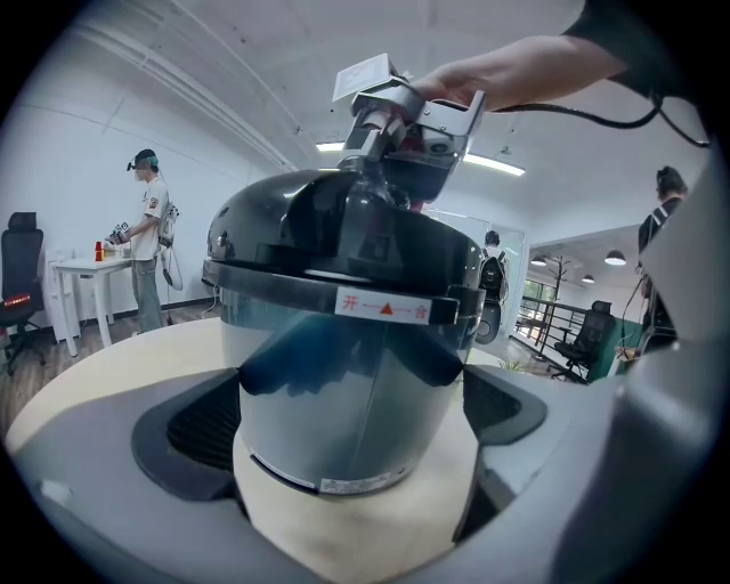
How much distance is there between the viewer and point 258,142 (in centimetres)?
203.1

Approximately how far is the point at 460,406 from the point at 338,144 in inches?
131.58

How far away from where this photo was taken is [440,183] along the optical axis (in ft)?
0.573

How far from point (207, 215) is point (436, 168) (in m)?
3.270

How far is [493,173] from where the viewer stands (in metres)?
2.909

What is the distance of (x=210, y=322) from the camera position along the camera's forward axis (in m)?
0.395

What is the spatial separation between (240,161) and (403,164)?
3733 millimetres

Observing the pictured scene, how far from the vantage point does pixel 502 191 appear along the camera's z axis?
9.618 ft

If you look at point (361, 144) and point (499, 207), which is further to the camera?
point (499, 207)

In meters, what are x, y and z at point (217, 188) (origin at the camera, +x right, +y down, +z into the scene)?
(-2.306, -1.620, 2.052)

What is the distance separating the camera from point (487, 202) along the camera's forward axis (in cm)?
308.1

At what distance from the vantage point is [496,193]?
2.984 metres

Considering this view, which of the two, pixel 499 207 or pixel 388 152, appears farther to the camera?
pixel 499 207

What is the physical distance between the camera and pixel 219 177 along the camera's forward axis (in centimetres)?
202.0

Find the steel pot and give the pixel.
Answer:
(342, 388)

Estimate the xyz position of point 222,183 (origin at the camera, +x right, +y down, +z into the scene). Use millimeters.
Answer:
(-2270, -1755, 2114)

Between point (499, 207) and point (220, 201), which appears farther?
point (499, 207)

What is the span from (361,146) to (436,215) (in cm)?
396.5
